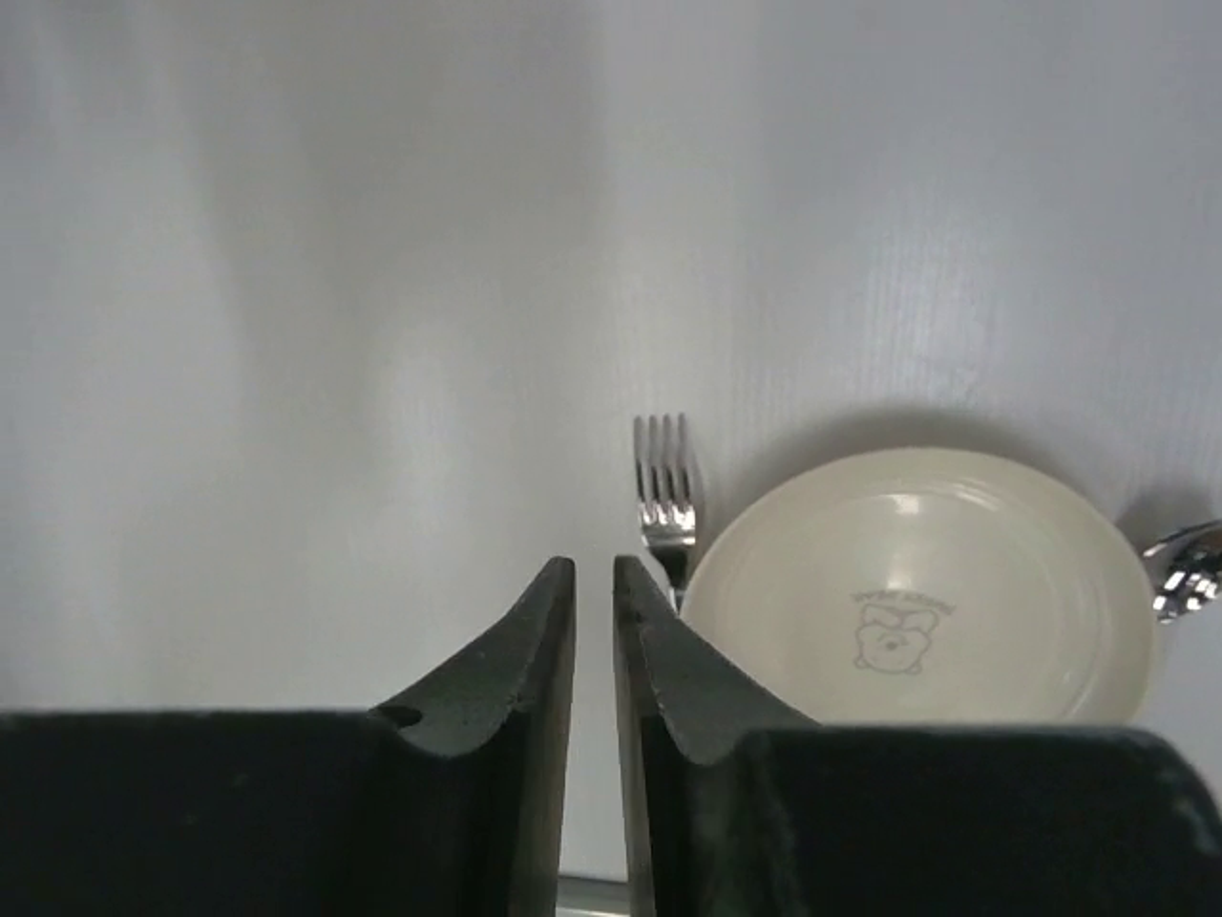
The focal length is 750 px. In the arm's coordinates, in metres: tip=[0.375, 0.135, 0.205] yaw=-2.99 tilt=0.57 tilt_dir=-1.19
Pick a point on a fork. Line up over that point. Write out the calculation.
Fork: at (659, 438)
Where the gripper would land: (659, 381)
Error right in the image ≈ 0.001 m
Error up in the image ≈ -0.025 m
Image right, in the arm's axes = (cos(yaw), sin(yaw)) = (cos(-2.99), sin(-2.99)) = (-0.989, -0.151)
Image up, in the arm's axes = (-sin(yaw), cos(yaw)) = (0.151, -0.989)
Move = error right * image right + error up * image up = 0.001 * (-0.989, -0.151) + (-0.025) * (0.151, -0.989) = (-0.005, 0.025) m
New position = tip + move = (0.375, 0.135) + (-0.005, 0.025) = (0.370, 0.160) m
Length of the move = sqrt((-0.005)^2 + 0.025^2) = 0.025 m
Lined up before the move (within 0.02 m)? 0.025 >= 0.02, so no
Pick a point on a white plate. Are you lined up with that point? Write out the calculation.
White plate: at (902, 583)
Where the gripper would land: (659, 381)
Error right in the image ≈ 0.114 m
Error up in the image ≈ -0.088 m
Image right, in the arm's axes = (cos(yaw), sin(yaw)) = (cos(-2.99), sin(-2.99)) = (-0.989, -0.151)
Image up, in the arm's axes = (-sin(yaw), cos(yaw)) = (0.151, -0.989)
Move = error right * image right + error up * image up = 0.114 * (-0.989, -0.151) + (-0.088) * (0.151, -0.989) = (-0.126, 0.070) m
New position = tip + move = (0.375, 0.135) + (-0.126, 0.070) = (0.249, 0.205) m
Length of the move = sqrt((-0.126)^2 + 0.070^2) = 0.144 m
Lined up (within 0.02 m)? 0.144 >= 0.02, so no
